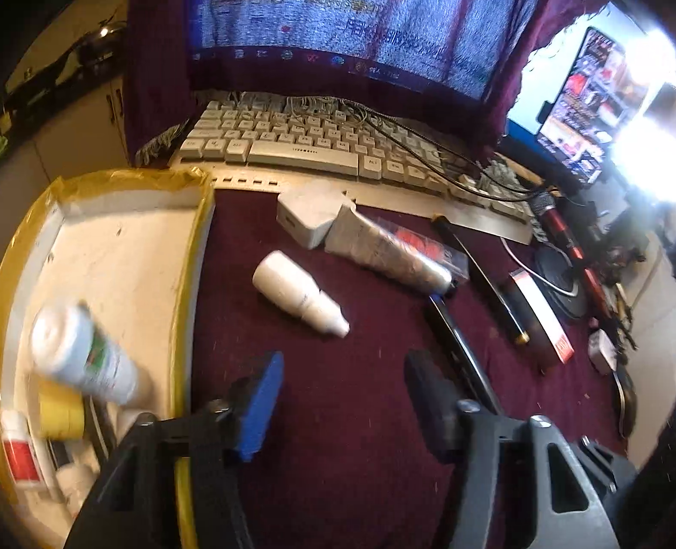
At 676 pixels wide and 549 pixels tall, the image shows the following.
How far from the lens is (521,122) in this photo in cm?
25.8

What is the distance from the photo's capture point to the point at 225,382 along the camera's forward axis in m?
0.129

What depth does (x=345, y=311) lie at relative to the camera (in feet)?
0.561

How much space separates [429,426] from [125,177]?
0.825 ft

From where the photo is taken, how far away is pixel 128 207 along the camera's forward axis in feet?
0.548

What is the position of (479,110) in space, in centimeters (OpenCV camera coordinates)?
(15.8, -18.8, 22.5)

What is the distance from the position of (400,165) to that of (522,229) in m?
0.186

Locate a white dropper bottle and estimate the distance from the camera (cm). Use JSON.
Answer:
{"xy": [296, 291], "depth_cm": 14.7}

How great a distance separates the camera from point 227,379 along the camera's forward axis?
0.429ft

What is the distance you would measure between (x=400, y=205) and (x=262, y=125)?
16.4cm

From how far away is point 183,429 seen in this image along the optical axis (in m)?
0.062

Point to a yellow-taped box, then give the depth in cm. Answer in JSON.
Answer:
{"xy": [125, 236], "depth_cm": 16.0}

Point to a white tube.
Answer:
(82, 352)

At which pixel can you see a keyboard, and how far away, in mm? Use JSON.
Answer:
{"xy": [296, 142], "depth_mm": 232}

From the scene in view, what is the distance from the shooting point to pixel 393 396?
0.472 feet

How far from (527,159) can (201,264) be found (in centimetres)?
46.0

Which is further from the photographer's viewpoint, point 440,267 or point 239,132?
point 239,132

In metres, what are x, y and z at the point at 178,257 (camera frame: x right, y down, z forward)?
(-0.114, -0.013, 0.163)

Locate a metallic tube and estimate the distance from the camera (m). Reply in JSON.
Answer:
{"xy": [387, 250], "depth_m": 0.183}

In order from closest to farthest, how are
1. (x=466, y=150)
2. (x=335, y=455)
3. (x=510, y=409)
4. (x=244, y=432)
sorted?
1. (x=244, y=432)
2. (x=335, y=455)
3. (x=510, y=409)
4. (x=466, y=150)

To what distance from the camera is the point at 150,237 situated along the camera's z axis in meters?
0.166

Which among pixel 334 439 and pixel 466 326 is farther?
pixel 466 326

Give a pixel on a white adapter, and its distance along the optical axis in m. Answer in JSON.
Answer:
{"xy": [307, 215], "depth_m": 0.183}
